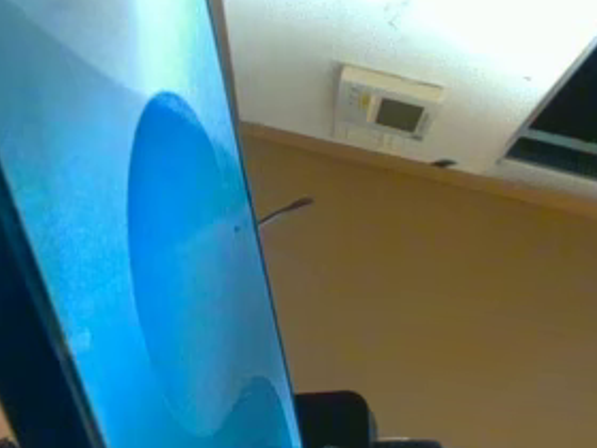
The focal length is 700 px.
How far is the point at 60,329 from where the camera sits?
0.06 metres

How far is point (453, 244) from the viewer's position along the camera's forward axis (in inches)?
38.28

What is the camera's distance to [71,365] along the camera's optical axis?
0.210 ft

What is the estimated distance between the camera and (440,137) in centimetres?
95.0

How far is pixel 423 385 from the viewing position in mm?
914

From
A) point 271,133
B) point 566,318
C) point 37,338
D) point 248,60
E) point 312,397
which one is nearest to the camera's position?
point 37,338

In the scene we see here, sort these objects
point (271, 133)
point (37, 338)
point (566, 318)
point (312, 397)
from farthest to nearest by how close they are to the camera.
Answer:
point (271, 133) > point (566, 318) > point (312, 397) > point (37, 338)

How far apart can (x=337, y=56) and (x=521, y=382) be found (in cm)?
48.9

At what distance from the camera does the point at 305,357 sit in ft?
3.00

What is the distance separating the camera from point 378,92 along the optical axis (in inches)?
33.94

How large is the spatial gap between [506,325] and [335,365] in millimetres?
240

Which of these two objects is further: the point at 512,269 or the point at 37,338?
the point at 512,269

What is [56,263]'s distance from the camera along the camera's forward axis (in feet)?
0.21

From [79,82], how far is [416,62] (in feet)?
2.46

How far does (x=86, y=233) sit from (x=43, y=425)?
2.0 centimetres

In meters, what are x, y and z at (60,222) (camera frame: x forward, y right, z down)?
(0.067, -0.023, 0.000)

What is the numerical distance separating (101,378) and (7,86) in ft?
0.10

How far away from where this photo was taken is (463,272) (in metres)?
0.96

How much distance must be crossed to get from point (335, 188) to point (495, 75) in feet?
0.94

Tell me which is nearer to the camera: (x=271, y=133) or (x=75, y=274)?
(x=75, y=274)

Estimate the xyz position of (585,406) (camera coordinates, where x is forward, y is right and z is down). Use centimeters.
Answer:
(92.4, 38.2, 24.4)

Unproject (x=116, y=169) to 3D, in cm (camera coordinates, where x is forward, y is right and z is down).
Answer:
(8.4, -2.2, -0.7)

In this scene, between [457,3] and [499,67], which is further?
[499,67]
